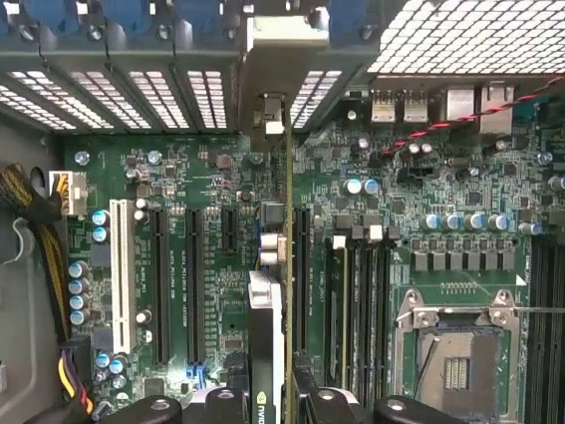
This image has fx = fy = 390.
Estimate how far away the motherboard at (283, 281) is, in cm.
23.0
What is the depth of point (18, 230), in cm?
18.1
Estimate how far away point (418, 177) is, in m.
0.217
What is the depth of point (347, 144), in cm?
22.8
